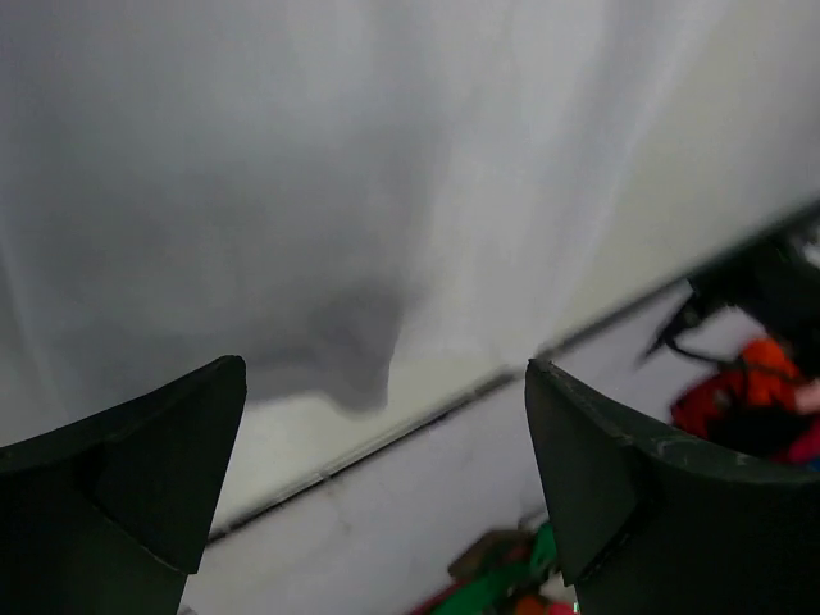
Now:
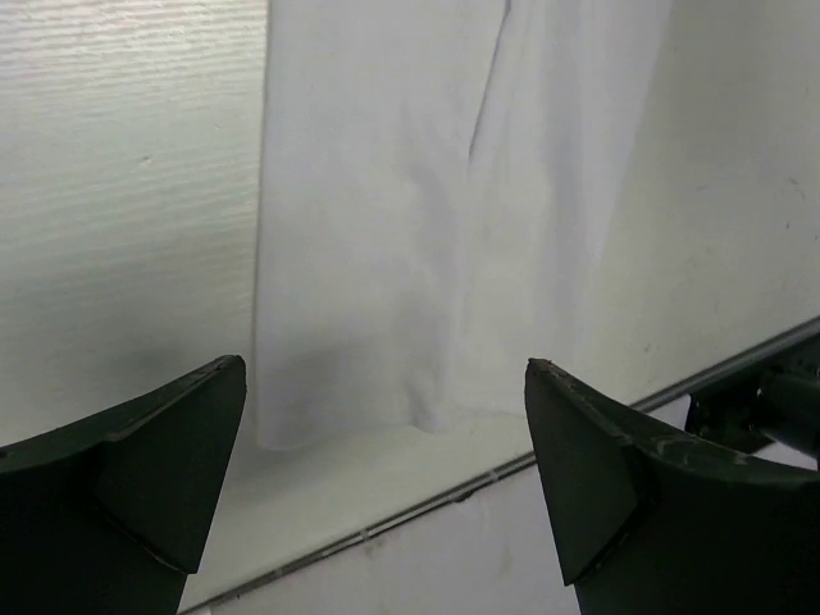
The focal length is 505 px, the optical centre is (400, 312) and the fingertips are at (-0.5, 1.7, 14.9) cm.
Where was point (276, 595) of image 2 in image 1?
[224, 551]
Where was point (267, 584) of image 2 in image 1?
[215, 543]
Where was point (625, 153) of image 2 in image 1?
out of view
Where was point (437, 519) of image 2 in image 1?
[409, 444]
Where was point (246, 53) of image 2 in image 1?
out of view
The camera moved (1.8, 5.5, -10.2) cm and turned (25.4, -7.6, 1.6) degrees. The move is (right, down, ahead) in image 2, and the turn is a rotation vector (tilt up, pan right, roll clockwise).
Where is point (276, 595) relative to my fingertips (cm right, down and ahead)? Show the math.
In image 1: (224, 551)
Lens distortion: small
Corrected for the turn = (224, 551) rotated by (-25.4, 7.6, -1.6) degrees = (254, 912)
Shift in y = 912 - 595 = 317 px
Pixels from centre = 912 - 312 = 600 px
Depth = (focal length × move down - pixels from centre × move ahead) / shift = (505 × 5.5 - 600 × (-10.2)) / 317 = (2777.5 - (-6120)) / 317 = 8897.5 / 317 = 28.1 cm
Right of the camera ≈ -7.0 cm
Down from the camera ≈ 15.9 cm
Offset = (right, down, depth) - fingertips = (-7.0, 15.9, 28.1) - (-0.5, 1.7, 14.9) = (-6.5, 14.2, 13.2) cm
Would the fingertips close on that exact spot? no
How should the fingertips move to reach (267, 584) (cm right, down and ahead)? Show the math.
In image 1: (215, 543)
Lens distortion: small
Corrected for the turn = (215, 543) rotated by (-25.4, 7.6, -1.6) degrees = (244, 896)
Shift in y = 896 - 584 = 312 px
Pixels from centre = 896 - 312 = 584 px
Depth = (focal length × move down - pixels from centre × move ahead) / shift = (505 × 5.5 - 584 × (-10.2)) / 312 = (2777.5 - (-5956.8)) / 312 = 8734.3 / 312 = 28.0 cm
Right of the camera ≈ -7.5 cm
Down from the camera ≈ 15.3 cm
Offset = (right, down, depth) - fingertips = (-7.5, 15.3, 28.0) - (-0.5, 1.7, 14.9) = (-7.0, 13.6, 13.1) cm
Would the fingertips close on that exact spot? no
